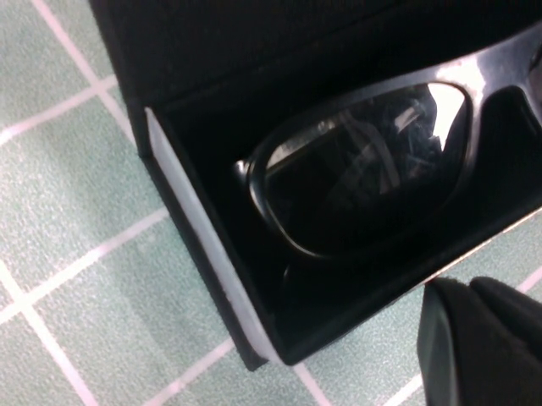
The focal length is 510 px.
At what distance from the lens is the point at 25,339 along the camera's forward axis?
136 millimetres

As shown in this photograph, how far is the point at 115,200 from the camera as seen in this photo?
14.8 centimetres

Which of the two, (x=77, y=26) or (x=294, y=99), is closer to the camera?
(x=294, y=99)

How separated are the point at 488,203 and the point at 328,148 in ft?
0.144

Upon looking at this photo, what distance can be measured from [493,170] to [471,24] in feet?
0.134

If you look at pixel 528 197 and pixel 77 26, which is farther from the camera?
pixel 77 26

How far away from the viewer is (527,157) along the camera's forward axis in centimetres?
13.7

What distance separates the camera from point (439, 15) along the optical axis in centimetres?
13.9

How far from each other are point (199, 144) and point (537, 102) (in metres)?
0.092

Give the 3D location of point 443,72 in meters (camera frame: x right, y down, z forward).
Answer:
(0.046, -0.036, 0.136)

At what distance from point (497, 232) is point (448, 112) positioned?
3.3cm

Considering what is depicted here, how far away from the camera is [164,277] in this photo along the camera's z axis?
0.146 meters

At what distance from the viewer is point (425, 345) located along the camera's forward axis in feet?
0.357

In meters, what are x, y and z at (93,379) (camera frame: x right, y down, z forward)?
(-0.046, 0.045, 0.136)

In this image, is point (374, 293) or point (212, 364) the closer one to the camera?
point (374, 293)

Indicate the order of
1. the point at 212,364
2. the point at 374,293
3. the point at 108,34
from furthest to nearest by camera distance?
1. the point at 212,364
2. the point at 374,293
3. the point at 108,34

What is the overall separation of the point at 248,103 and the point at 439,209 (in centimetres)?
5.4

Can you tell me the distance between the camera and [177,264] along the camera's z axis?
0.147m

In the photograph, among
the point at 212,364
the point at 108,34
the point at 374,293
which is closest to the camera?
the point at 108,34

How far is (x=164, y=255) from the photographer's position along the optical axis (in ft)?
0.482

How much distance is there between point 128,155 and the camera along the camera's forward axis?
5.99 inches

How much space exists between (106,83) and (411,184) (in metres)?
0.095

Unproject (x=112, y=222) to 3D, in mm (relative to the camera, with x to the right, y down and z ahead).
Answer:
(-45, 3, 147)
